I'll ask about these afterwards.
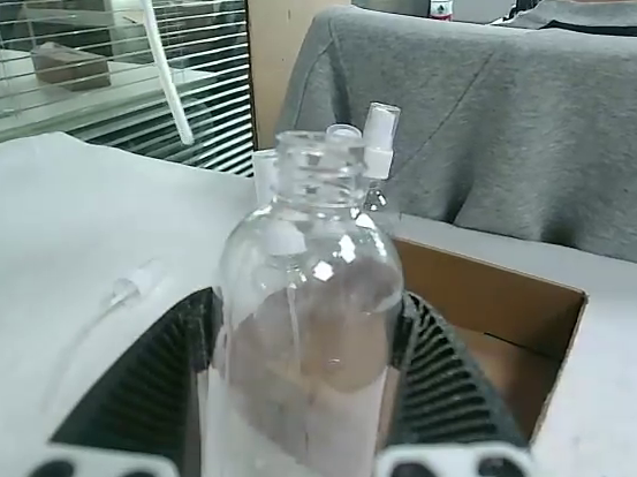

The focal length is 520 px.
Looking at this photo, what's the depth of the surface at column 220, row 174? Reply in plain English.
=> It's roughly 581 mm from the lens.
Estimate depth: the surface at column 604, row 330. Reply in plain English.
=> The surface at column 604, row 330 sits about 352 mm away.
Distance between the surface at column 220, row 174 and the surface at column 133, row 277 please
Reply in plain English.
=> It comes to 210 mm.
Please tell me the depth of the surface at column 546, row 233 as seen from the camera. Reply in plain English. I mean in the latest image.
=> About 460 mm from the camera.
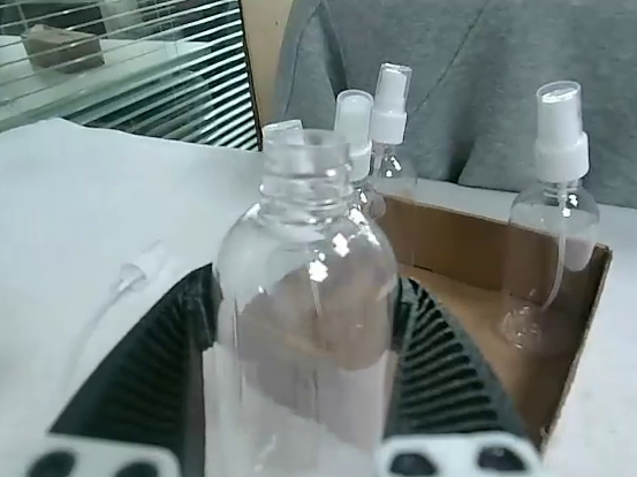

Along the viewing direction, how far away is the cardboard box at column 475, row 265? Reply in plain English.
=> 332 mm or so.
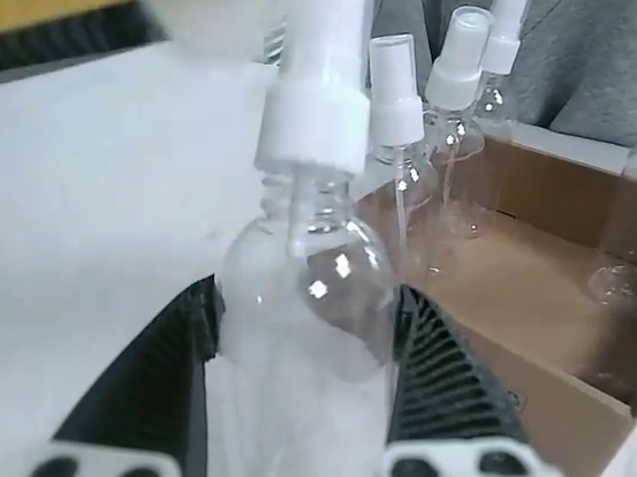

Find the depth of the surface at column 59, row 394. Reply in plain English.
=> Looks like 264 mm.
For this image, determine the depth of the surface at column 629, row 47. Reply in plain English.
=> It's roughly 361 mm from the lens.
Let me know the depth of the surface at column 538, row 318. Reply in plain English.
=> 295 mm from the camera.
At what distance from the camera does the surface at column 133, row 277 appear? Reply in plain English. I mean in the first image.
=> It's about 400 mm away.
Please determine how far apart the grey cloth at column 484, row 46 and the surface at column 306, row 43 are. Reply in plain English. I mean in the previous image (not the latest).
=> Close to 164 mm.
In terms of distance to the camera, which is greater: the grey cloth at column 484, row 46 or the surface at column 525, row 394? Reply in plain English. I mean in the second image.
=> The more distant is the grey cloth at column 484, row 46.
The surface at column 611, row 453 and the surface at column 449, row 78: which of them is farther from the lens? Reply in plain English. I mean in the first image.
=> The surface at column 449, row 78, it's more distant.
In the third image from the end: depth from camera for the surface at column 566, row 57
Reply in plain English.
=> It's about 362 mm away.
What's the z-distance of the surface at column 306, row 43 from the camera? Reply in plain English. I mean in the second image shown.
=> It's 472 mm away.
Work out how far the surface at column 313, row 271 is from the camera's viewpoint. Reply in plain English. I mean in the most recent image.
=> It's about 119 mm away.
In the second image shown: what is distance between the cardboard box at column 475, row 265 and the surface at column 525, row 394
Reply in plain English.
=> Estimated: 82 mm.
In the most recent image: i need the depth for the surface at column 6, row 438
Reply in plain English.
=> Roughly 244 mm from the viewpoint.
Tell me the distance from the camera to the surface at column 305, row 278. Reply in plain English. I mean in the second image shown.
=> Estimated at 118 mm.
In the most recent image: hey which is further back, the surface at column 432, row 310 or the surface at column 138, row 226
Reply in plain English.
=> Probably the surface at column 138, row 226.
